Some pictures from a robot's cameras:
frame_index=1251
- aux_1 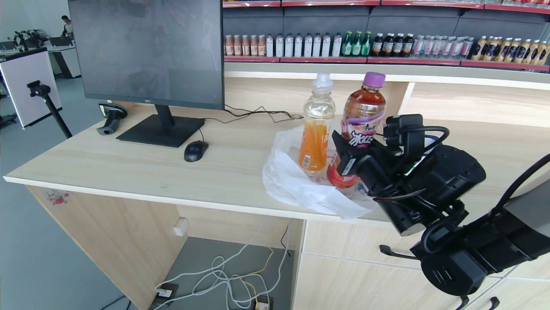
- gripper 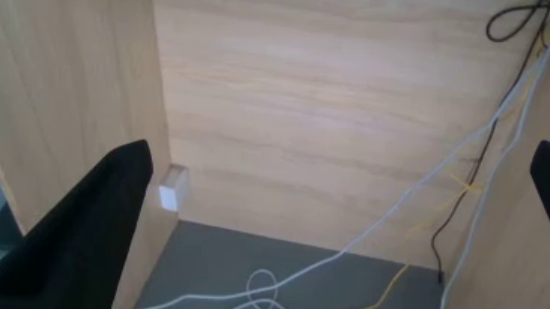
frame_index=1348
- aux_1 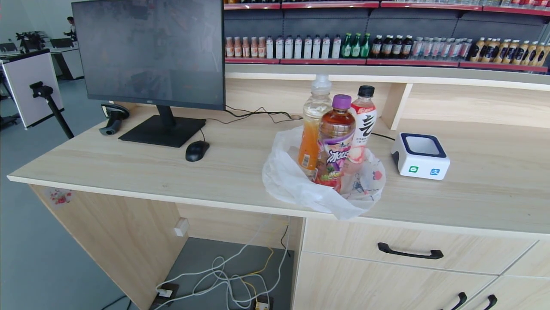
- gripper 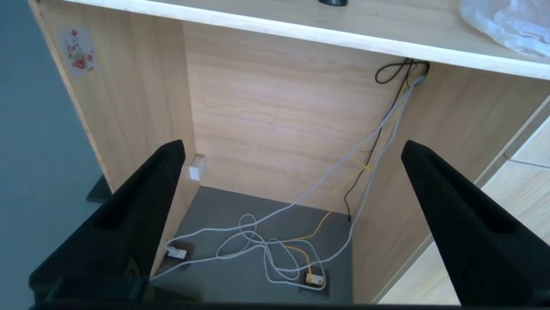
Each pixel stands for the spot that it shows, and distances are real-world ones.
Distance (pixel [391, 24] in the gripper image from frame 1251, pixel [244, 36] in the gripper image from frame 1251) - 0.28m
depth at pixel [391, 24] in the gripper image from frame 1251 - 0.90m
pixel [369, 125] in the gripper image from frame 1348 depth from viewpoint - 1.00m
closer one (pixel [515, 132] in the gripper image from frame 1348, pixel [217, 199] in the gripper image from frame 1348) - Pixel [515, 132] in the gripper image from frame 1348
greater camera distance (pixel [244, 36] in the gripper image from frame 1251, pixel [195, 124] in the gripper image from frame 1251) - Pixel [195, 124] in the gripper image from frame 1251
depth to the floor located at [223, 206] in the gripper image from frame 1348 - 1.28m
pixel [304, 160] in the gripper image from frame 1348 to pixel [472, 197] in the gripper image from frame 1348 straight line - 1.05m
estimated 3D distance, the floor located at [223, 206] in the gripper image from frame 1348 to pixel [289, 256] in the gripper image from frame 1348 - 0.36m
